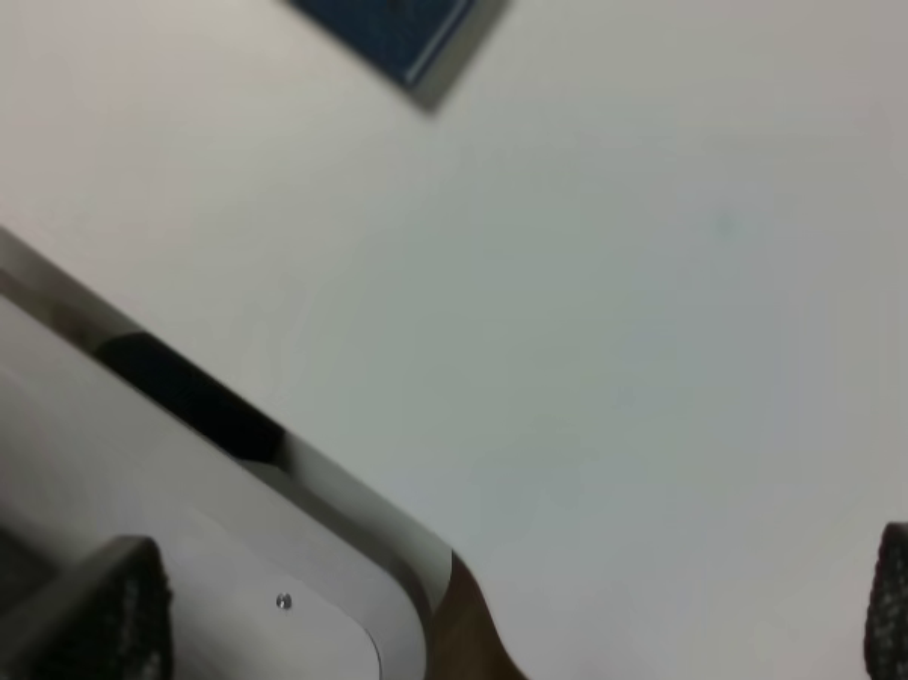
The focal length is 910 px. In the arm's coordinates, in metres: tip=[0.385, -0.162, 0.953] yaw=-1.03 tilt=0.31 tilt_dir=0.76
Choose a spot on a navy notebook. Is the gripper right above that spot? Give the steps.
Navy notebook: at (401, 34)
Where the gripper would land: (532, 400)
Error right in the picture: about -0.046 m
Error up in the picture: about 0.129 m
Picture right, in the arm's axes = (cos(yaw), sin(yaw)) = (cos(-1.03), sin(-1.03)) = (0.515, -0.857)
Picture up, in the arm's axes = (-sin(yaw), cos(yaw)) = (0.857, 0.515)
Move = error right * picture right + error up * picture up = -0.046 * (0.515, -0.857) + 0.129 * (0.857, 0.515) = (0.087, 0.106) m
Target = tip + move = (0.385, -0.162) + (0.087, 0.106) = (0.472, -0.056) m
Length of the move = sqrt(0.087^2 + 0.106^2) = 0.137 m
Lined up (within 0.02 m)? 0.137 >= 0.02, so no
